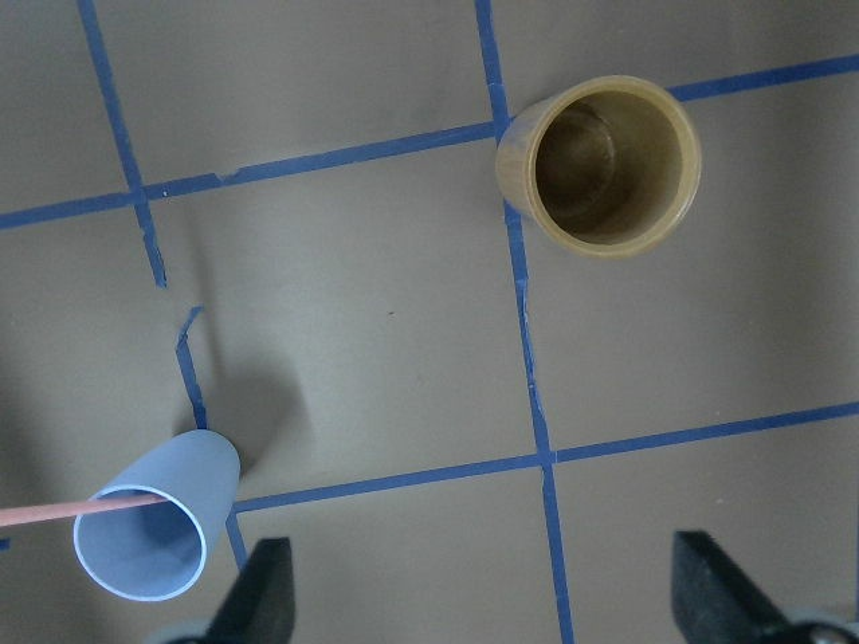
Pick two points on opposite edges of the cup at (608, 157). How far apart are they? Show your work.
Real size ≈ 8.1 cm
Endpoints: (545, 233), (665, 90)
Apparent size = √((665 − 545)² + (233 − 90)²) = 187 px
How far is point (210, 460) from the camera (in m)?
0.416
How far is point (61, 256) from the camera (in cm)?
42.5
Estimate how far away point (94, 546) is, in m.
0.377
